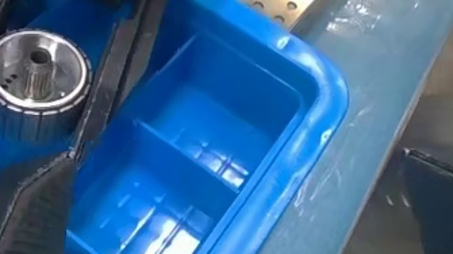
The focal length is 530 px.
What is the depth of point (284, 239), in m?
0.231
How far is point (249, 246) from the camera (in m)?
0.180
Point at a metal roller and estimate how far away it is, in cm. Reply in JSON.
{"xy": [37, 74], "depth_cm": 17.2}
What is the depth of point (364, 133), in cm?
26.7
